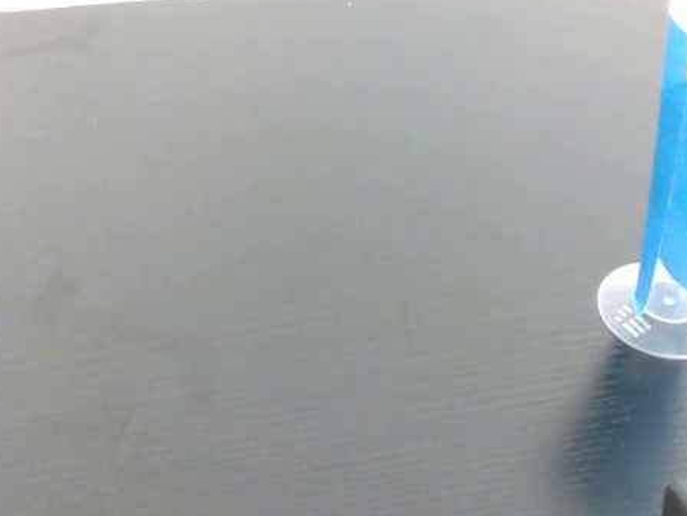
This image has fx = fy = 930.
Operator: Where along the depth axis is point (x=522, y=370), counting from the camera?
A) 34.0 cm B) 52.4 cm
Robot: A)
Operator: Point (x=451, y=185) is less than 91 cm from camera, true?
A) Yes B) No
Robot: A)
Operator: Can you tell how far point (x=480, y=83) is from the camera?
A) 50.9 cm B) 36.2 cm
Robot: A)
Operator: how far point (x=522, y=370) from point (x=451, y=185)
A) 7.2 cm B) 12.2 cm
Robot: B)
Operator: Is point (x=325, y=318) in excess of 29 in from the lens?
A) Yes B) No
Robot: B)
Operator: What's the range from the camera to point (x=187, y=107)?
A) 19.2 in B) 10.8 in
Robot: A)
